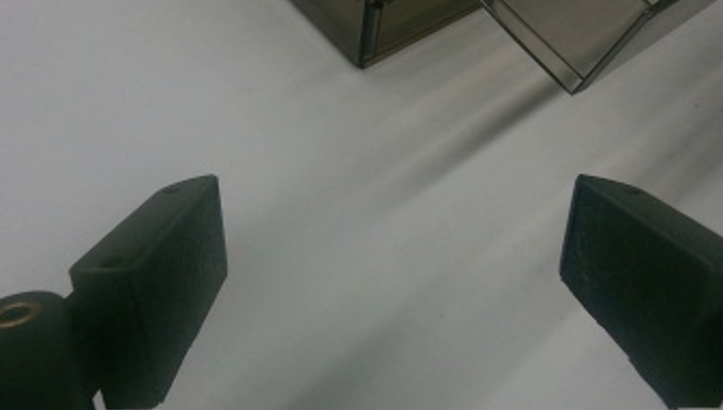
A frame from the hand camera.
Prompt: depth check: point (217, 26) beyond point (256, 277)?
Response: yes

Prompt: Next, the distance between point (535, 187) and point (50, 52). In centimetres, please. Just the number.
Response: 21.7

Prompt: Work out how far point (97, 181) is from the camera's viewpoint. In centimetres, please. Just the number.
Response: 17.5

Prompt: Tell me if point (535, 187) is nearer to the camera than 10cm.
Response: no

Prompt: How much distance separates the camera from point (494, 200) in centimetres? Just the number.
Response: 18.8

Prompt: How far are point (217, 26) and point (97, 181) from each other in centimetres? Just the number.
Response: 9.3

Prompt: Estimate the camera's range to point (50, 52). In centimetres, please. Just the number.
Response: 20.3

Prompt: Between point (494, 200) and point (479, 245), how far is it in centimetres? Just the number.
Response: 2.2

